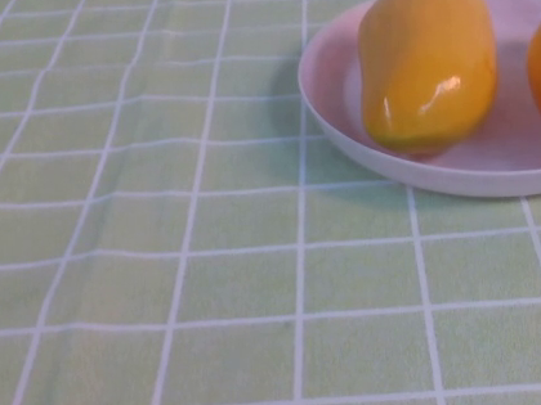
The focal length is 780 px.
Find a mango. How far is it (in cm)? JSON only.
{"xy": [427, 48], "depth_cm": 33.5}
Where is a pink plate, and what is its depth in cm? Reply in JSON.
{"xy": [515, 157], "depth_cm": 36.0}
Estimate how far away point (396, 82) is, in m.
0.329
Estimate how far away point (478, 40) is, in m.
0.341
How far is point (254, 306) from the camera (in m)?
0.300
